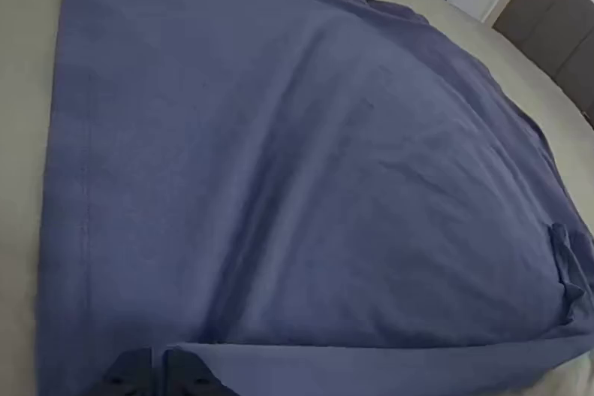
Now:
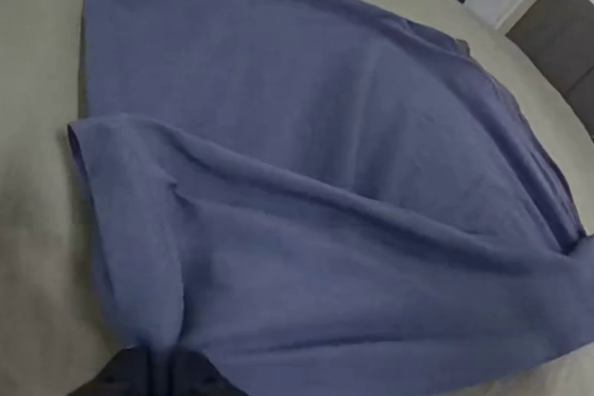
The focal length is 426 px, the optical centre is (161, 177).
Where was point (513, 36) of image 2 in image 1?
[498, 27]
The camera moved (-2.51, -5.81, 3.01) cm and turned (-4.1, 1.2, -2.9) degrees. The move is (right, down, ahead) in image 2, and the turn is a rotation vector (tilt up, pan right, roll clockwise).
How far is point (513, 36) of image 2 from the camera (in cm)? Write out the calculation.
Match in image 1: (498, 27)
Lens distortion: too large to triangulate
Depth ~ 100.8 cm
